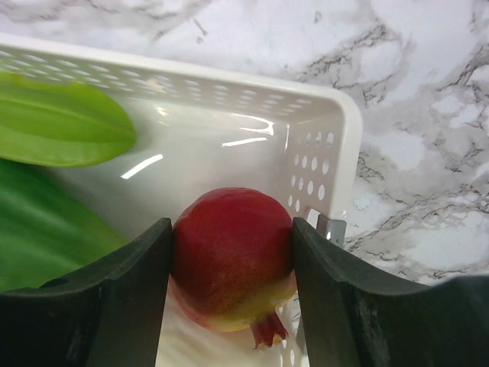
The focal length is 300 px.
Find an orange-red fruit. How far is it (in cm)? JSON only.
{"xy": [233, 267], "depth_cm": 11.8}
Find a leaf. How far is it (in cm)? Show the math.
Pixel: (72, 125)
Edges: (59, 166), (71, 84)
Apparent size = sqrt((71 - 59)^2 + (166 - 84)^2) = 83 px
Actual size ≈ 4.9 cm
Distance = focal length * actual size / apparent size = 300 * 4.9 / 83 = 17.7 cm
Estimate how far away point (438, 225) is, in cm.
25.7
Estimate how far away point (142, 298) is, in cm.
9.2
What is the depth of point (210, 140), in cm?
22.4
